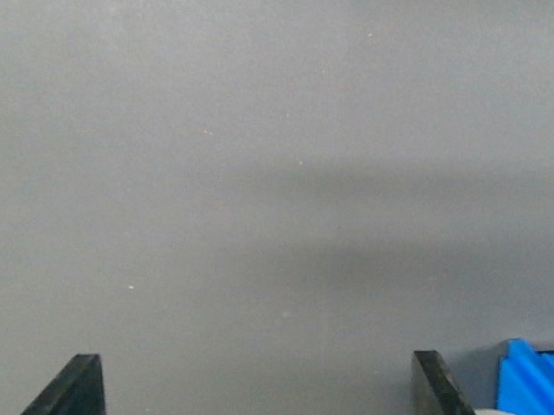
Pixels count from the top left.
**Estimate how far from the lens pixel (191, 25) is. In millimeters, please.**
About 476 mm

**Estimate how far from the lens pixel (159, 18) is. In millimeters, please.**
About 474 mm

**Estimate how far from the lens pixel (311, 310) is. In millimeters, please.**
About 556 mm

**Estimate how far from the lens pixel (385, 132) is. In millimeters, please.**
About 509 mm

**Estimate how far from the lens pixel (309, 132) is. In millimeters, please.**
About 506 mm

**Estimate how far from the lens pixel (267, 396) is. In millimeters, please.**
About 582 mm

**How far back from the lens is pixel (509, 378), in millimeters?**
About 559 mm

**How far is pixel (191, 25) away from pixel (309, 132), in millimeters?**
About 147 mm

